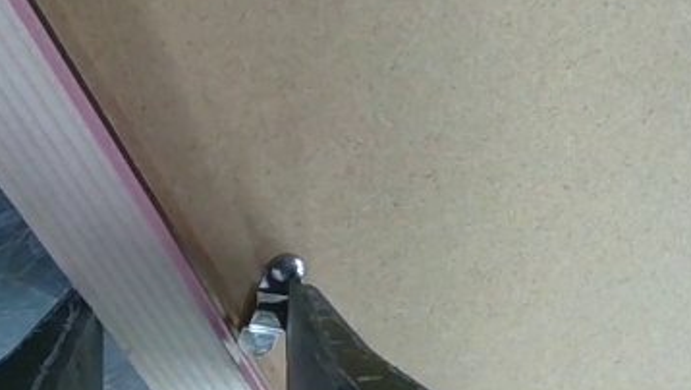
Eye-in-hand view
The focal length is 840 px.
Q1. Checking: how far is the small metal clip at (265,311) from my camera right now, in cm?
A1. 15.7 centimetres

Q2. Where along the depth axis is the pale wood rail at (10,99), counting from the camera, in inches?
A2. 4.5 inches

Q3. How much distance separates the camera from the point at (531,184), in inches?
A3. 6.6 inches

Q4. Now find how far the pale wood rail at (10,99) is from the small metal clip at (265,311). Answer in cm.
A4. 6.4 centimetres

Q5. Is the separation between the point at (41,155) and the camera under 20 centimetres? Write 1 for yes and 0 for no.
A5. 1

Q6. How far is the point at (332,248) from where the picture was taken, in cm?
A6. 16.0 centimetres

